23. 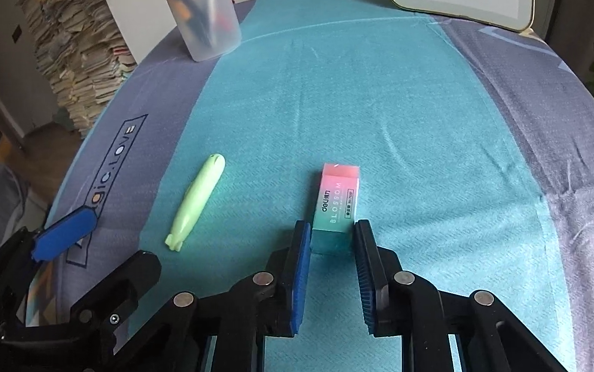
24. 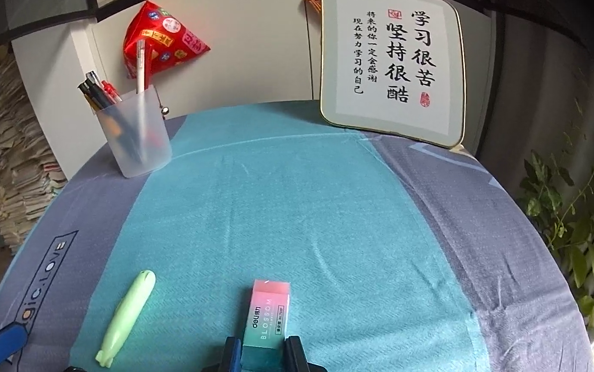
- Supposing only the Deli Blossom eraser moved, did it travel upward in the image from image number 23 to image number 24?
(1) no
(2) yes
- (1) no
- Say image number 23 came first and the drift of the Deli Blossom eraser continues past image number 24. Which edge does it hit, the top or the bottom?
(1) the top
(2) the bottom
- (2) the bottom
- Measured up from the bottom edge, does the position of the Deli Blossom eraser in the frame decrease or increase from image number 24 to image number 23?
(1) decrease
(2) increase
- (2) increase
